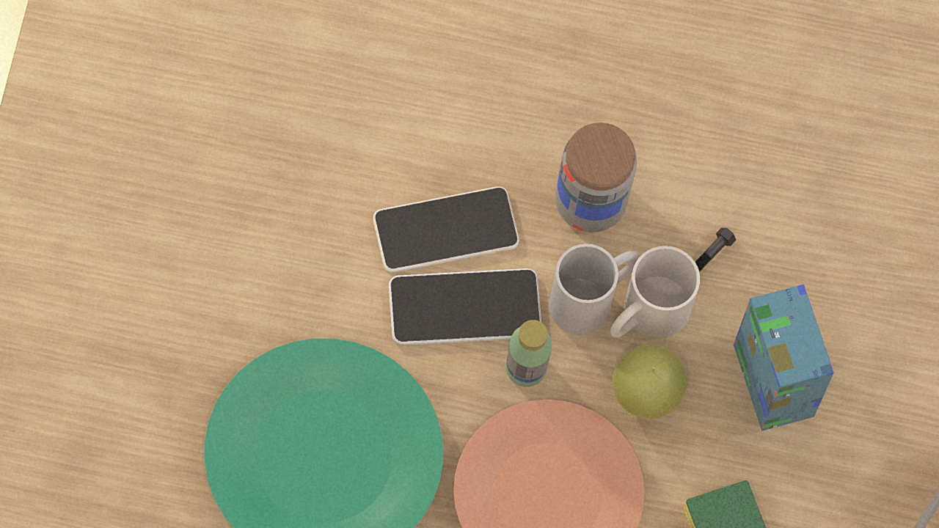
The jar near (596,177) sits 4.12 m from the camera.
In camera coordinates, the phone near (445,229) has a depth of 4.23 m.
The box near (783,357) sits 4.04 m from the camera.
The camera is separated from the point at (528,388) by 4.18 m.
